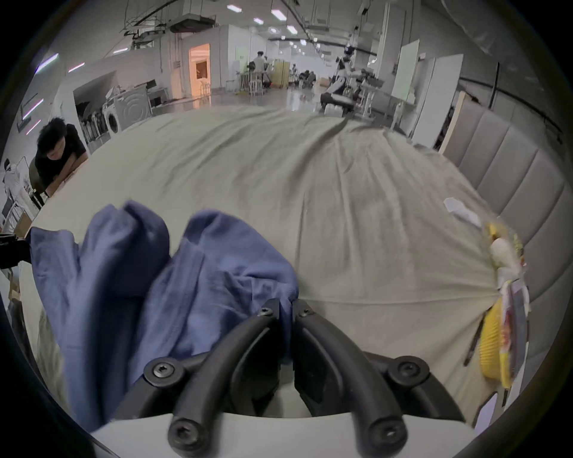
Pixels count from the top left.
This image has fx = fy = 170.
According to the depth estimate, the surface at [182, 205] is 21.4 centimetres from the camera.
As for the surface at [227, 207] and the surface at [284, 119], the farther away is the surface at [284, 119].
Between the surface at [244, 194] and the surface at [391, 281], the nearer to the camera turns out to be the surface at [391, 281].
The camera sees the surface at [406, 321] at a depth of 13.5 centimetres.
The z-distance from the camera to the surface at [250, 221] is 20.4 centimetres.
